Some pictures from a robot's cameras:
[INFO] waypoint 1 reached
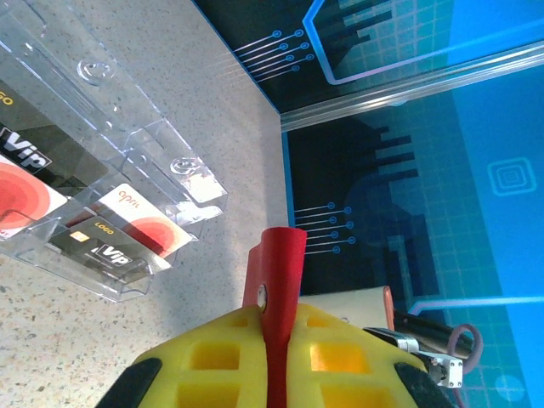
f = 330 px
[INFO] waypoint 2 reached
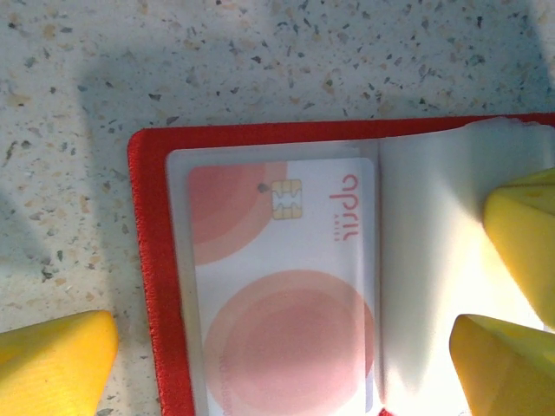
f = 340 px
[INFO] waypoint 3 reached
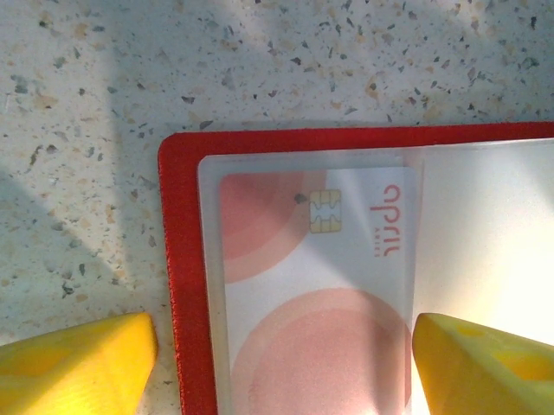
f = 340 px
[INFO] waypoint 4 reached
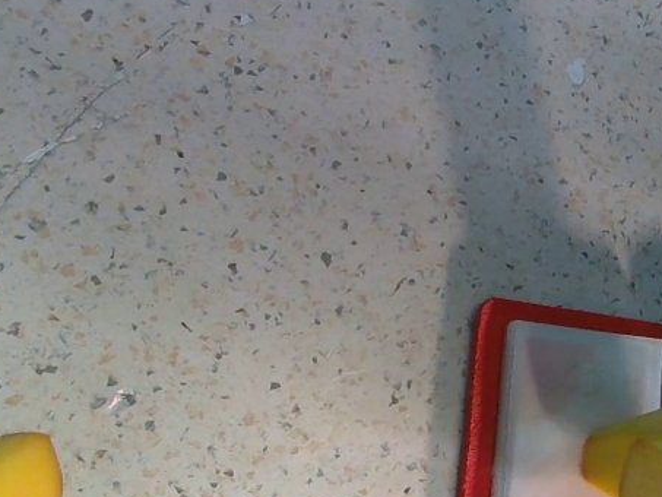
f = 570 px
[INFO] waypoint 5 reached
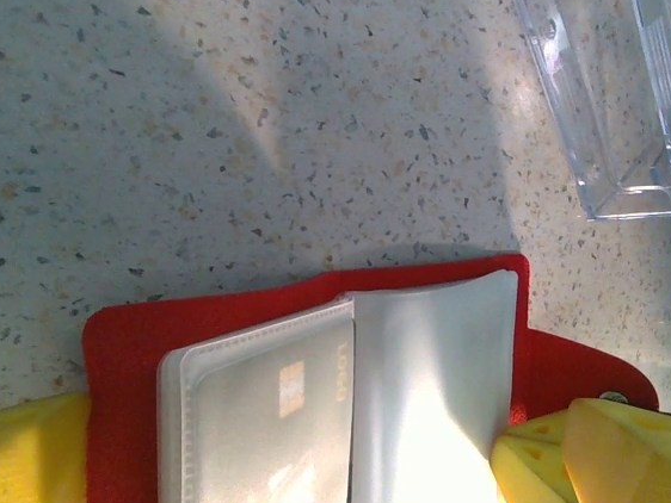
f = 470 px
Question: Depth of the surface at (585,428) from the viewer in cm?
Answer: 8.7

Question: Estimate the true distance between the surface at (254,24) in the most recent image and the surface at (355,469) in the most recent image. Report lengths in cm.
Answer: 12.1

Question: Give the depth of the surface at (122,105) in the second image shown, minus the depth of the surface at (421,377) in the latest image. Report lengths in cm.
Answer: -4.2

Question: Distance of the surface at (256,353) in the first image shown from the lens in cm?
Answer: 6.5

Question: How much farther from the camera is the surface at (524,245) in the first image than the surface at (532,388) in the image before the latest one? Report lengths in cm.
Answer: 47.4

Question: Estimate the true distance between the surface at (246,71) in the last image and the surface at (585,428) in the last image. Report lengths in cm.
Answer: 10.8

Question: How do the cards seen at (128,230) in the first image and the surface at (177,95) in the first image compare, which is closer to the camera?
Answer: cards seen at (128,230) in the first image

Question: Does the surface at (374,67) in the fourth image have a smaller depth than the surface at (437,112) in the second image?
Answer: no

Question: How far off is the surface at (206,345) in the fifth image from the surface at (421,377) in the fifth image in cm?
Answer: 6.8

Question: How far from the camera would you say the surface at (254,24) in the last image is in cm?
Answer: 11.5

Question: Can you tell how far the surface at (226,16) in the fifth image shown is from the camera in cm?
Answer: 11.1

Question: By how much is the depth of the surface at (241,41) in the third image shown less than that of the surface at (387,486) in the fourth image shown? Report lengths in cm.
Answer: 8.1

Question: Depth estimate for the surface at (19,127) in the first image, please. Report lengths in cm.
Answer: 18.4

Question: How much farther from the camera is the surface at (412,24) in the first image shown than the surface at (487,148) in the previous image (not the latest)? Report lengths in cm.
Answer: 45.0

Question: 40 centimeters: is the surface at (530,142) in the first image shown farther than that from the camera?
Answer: yes

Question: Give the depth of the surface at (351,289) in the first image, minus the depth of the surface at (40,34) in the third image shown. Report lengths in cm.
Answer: 68.2

